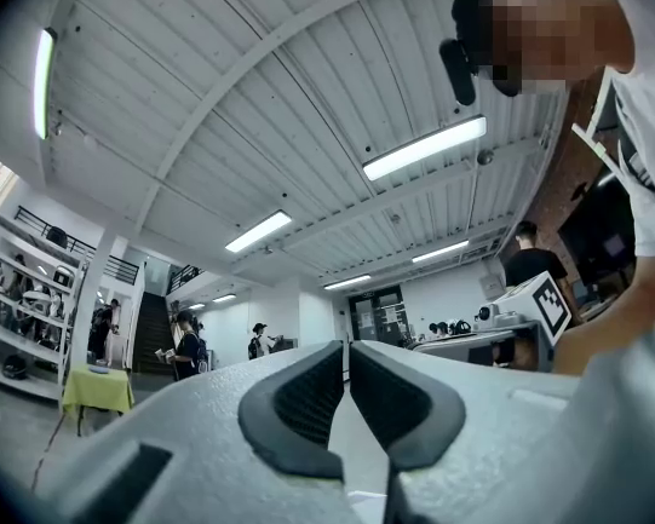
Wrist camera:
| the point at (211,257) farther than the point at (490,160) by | 224 centimetres |
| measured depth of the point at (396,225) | 306 centimetres |
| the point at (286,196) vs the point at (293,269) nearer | the point at (286,196) |
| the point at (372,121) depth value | 144 centimetres |
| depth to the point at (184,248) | 308 centimetres |
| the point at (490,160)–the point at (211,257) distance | 474 centimetres |
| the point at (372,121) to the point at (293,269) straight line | 344 centimetres |
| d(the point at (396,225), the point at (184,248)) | 399 centimetres |
